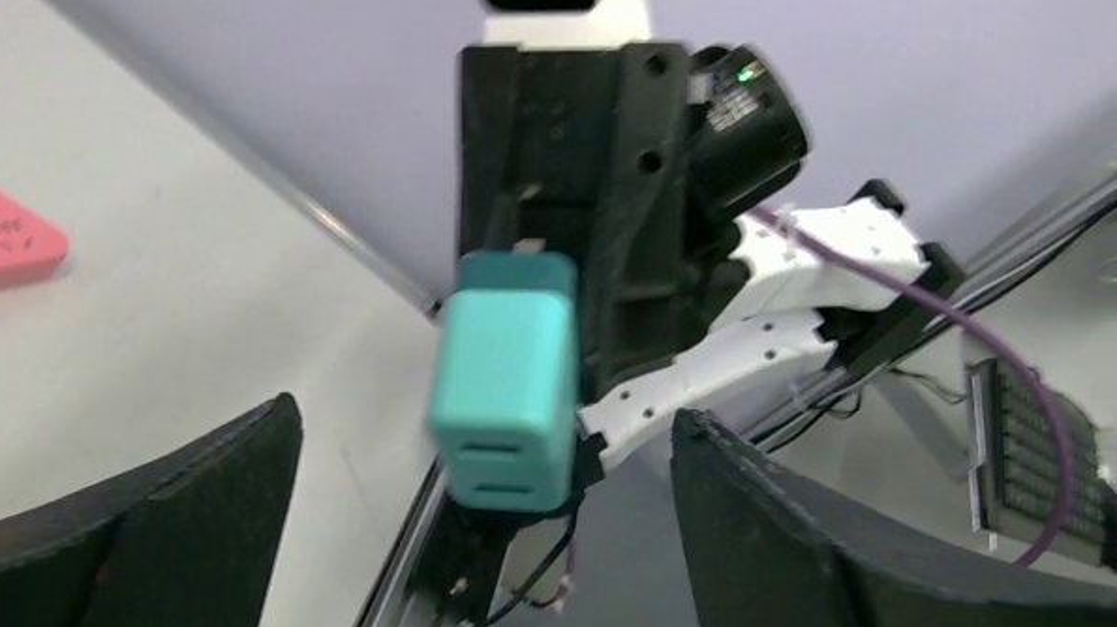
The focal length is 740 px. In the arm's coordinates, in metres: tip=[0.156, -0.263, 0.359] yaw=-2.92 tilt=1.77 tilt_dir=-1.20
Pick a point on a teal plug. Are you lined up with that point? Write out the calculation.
Teal plug: pixel (505, 380)
Where the gripper would land if it went straight down: (484, 420)
Offset right in the picture ≈ -0.003 m
Offset up in the picture ≈ 0.001 m
Picture right, in the arm's axes = (cos(yaw), sin(yaw)) = (cos(-2.92), sin(-2.92)) = (-0.976, -0.220)
Picture up, in the arm's axes = (-sin(yaw), cos(yaw)) = (0.220, -0.976)
Move = offset right · picture right + offset up · picture up = -0.003 · (-0.976, -0.220) + 0.001 · (0.220, -0.976) = (0.003, 0.000) m
Target = tip + move = (0.156, -0.263) + (0.003, 0.000) = (0.159, -0.263) m
Length of the move = √(0.003² + 0.000²) = 0.003 m
Lined up (within 0.02 m)? 0.003 < 0.02, so yes
